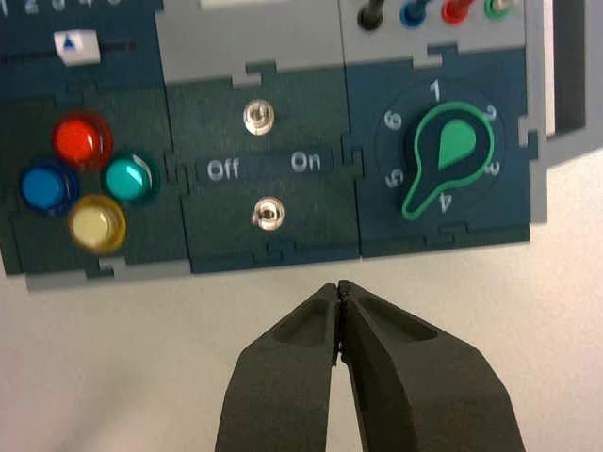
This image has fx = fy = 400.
- Distance from the point at <156, 294> to the point at <225, 224>?
1. 13 cm
2. 60 cm
3. 127 cm
4. 28 cm
- 1
- Depth of the point at <225, 224> from the viewer?
1. 12 cm
2. 23 cm
3. 44 cm
- 2
- Determine whether the point at <378, 34> is positioned at a distance of less than 10 cm from the camera.
1. Yes
2. No
- 2
- What's the distance to the point at <448, 72> from the camera position?
1. 48 cm
2. 10 cm
3. 105 cm
4. 22 cm
- 4
